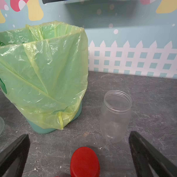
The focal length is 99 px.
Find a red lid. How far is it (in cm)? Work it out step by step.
Position in the image: (84, 162)
Edges: (70, 161), (98, 161)
Span in the image = 98 - 70 = 28 px
Actual span: about 6.6 cm
Depth = focal length * actual span / span in the image = 99 * 6.6 / 28 = 23.3 cm
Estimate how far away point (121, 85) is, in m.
0.482
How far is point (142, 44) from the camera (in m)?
0.500
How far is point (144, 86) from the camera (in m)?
0.465
